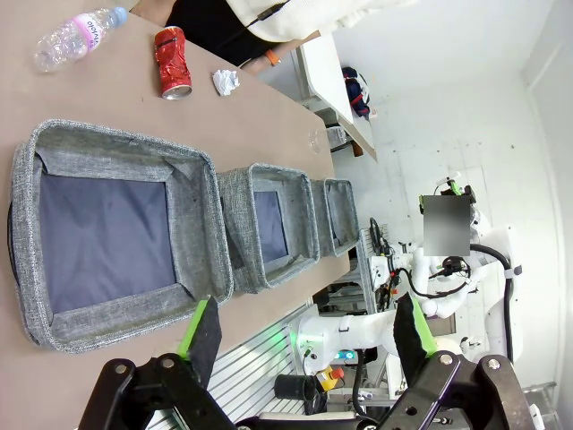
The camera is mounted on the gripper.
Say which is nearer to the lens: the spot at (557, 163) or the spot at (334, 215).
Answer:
the spot at (334, 215)
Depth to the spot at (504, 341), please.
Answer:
approx. 0.76 metres
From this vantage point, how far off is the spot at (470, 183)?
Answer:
approx. 3.19 metres
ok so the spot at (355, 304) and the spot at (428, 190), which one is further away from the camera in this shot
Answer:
the spot at (428, 190)
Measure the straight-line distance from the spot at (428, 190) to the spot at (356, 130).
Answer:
approx. 1.45 metres
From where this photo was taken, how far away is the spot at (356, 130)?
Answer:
approx. 2.48 metres
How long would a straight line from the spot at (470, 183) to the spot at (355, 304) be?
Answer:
approx. 1.92 metres
